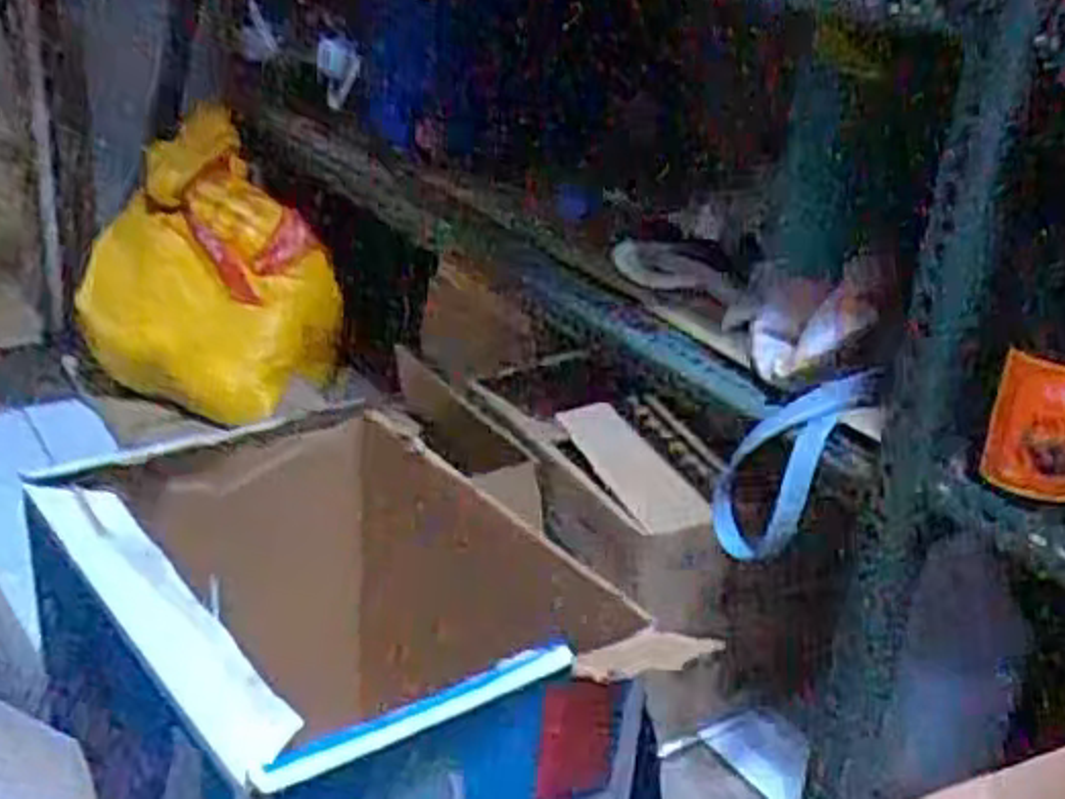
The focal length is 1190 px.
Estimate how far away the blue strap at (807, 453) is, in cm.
97.4
